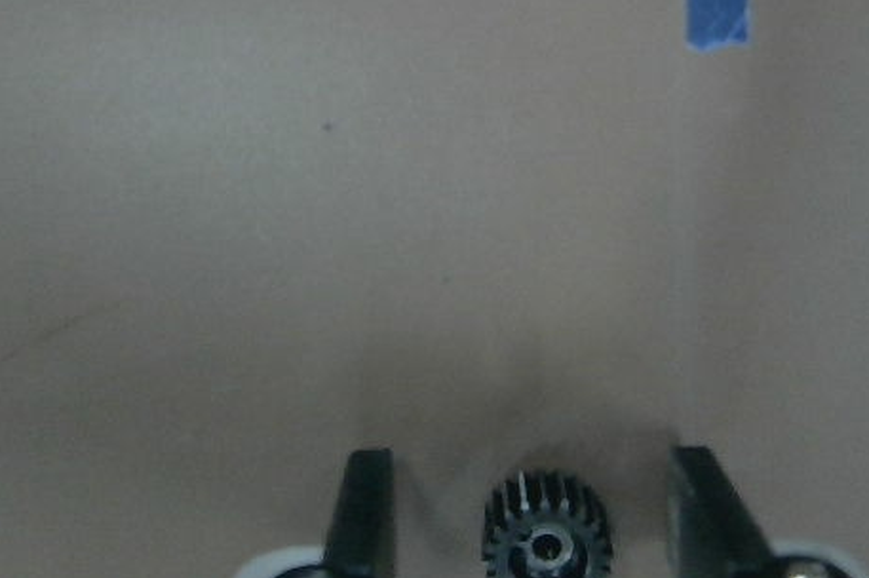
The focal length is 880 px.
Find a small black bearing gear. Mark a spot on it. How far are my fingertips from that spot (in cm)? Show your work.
Where the fingertips would meet: pixel (527, 497), depth ≈ 16.0 cm
Small black bearing gear: pixel (544, 548), depth ≈ 15.1 cm
Forward = object depth - fingertip depth = 15.1 - 16.0 = -0.9 cm
Right of the fingertips ≈ 0.2 cm
Down from the fingertips ≈ 0.5 cm
Total distance = sqrt(forward^2 + right^2 + down^2) = sqrt((-0.9)^2 + 0.2^2 + 0.5^2) = 1.0 cm
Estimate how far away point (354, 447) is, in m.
0.154
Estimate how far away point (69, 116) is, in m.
0.143
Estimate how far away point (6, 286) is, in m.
0.148
